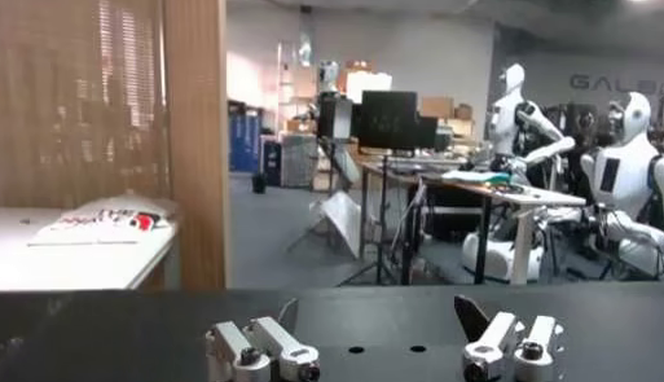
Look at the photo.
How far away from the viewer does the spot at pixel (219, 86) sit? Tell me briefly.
It's about 39.8 inches away.
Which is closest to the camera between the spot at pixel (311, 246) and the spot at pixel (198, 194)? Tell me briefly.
The spot at pixel (198, 194), I think.
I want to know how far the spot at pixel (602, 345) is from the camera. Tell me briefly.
The depth is 21.0 inches.
